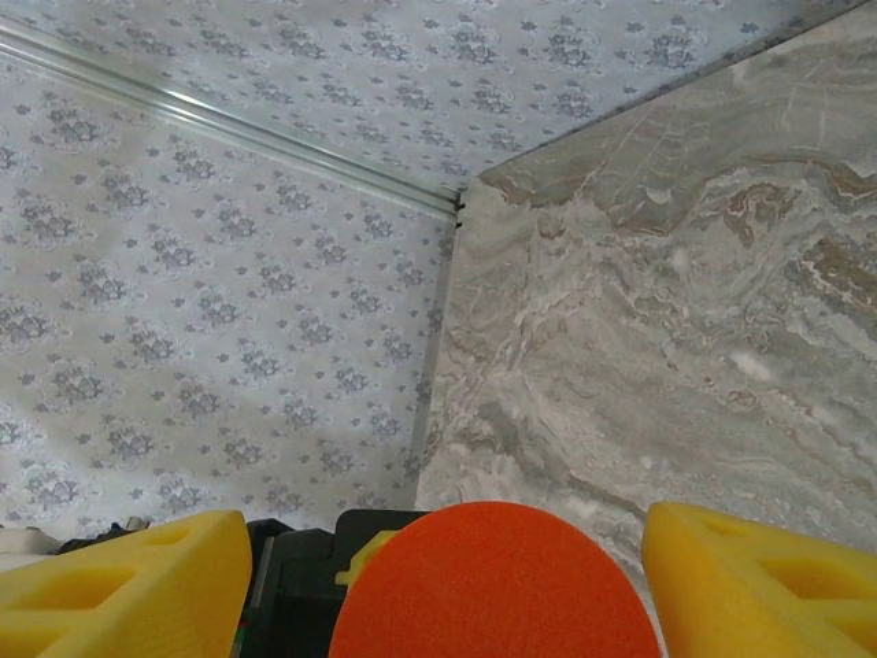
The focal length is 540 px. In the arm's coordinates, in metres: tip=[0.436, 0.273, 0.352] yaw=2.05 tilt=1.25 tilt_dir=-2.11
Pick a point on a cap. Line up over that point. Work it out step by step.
Cap: at (493, 583)
Going straight down, the gripper lands at: (446, 532)
Error right in the picture ≈ 0.009 m
Error up in the picture ≈ -0.009 m
Picture right, in the arm's axes = (cos(yaw), sin(yaw)) = (cos(2.05), sin(2.05)) = (-0.461, 0.887)
Picture up, in the arm's axes = (-sin(yaw), cos(yaw)) = (-0.887, -0.461)
Move = error right · picture right + error up · picture up = 0.009 · (-0.461, 0.887) + (-0.009) · (-0.887, -0.461) = (0.004, 0.012) m
Goal = tip + move = (0.436, 0.273) + (0.004, 0.012) = (0.440, 0.285) m
Length of the move = √(0.004² + 0.012²) = 0.013 m
Lined up before the move (within 0.02 m)? 0.013 < 0.02, so yes
